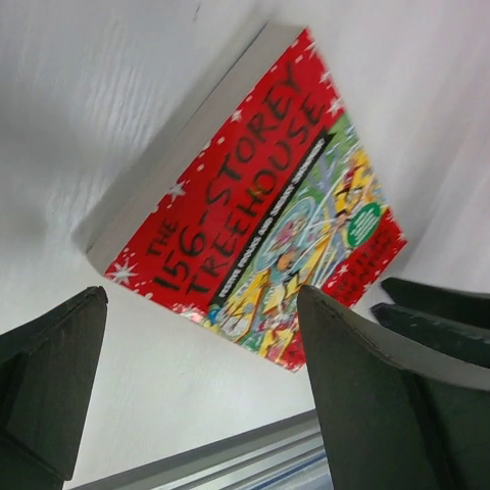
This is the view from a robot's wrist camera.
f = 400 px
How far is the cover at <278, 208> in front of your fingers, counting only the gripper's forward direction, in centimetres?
7 centimetres forward.
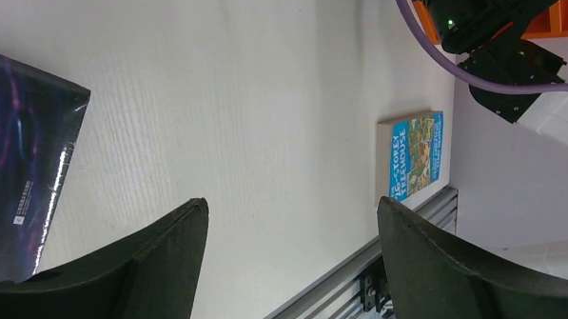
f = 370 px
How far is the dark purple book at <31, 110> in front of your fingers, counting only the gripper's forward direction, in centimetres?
7 centimetres forward.
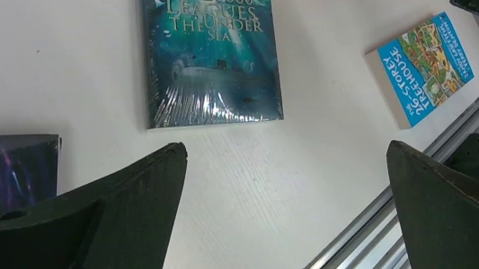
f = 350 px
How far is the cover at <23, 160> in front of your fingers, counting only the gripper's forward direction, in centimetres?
7 centimetres forward.
